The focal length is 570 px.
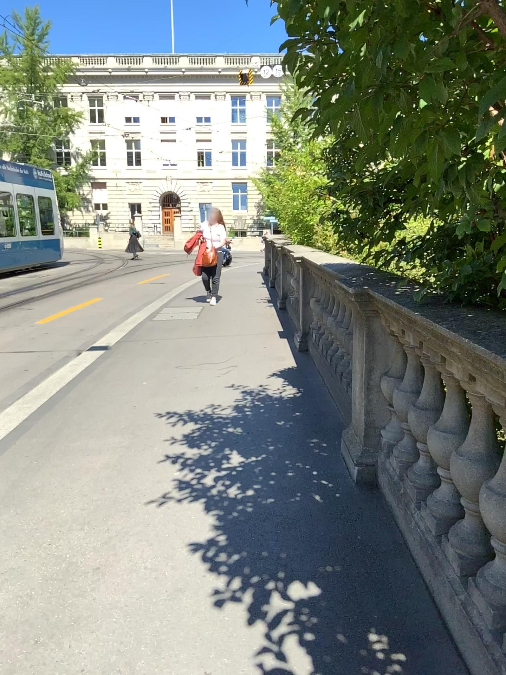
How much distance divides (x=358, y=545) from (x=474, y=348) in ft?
4.28

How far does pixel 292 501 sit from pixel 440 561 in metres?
0.94

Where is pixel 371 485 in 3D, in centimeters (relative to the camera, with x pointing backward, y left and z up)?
(-294, -61, -78)

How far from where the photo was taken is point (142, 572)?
2309mm

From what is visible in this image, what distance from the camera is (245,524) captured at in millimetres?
2639

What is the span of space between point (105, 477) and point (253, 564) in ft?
4.17

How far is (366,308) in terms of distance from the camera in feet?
9.82

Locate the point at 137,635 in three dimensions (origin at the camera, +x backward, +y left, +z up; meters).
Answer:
(-1.95, 0.40, -1.03)

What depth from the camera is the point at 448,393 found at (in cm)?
215

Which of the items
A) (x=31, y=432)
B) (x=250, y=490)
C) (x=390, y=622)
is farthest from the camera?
(x=31, y=432)

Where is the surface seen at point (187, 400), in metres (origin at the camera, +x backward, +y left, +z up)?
(-4.56, 0.54, -0.53)

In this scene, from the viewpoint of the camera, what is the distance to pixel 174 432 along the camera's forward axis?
12.8 feet

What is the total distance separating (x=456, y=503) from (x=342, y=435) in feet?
4.18

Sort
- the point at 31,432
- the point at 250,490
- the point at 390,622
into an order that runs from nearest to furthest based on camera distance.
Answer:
1. the point at 390,622
2. the point at 250,490
3. the point at 31,432

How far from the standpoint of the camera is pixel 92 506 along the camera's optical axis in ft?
9.55

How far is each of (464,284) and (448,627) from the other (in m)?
1.19

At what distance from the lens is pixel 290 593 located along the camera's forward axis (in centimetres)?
213

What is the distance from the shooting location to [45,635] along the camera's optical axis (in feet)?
6.49

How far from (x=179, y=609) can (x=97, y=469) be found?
1.47 metres

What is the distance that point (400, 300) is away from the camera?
2312 mm

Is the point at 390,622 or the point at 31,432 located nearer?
the point at 390,622
